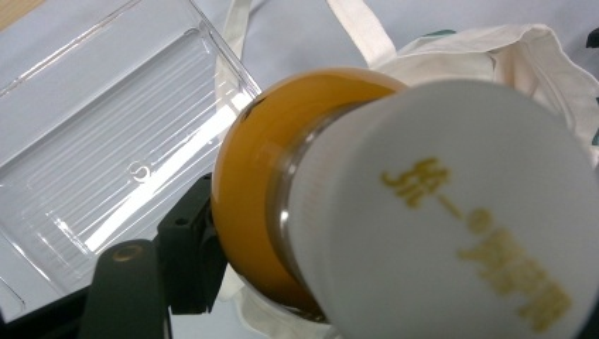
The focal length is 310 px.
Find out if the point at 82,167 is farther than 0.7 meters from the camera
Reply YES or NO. NO
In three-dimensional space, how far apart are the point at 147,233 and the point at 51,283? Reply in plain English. 0.10 meters or so.
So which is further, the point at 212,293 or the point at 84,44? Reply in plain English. It's the point at 84,44.
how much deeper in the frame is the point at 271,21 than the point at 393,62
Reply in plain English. Close to 0.06 meters.
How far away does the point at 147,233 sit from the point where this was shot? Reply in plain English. It's about 0.29 meters away.
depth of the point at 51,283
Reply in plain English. Estimated at 0.28 meters.
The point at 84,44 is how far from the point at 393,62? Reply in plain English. I'd say 0.27 meters.
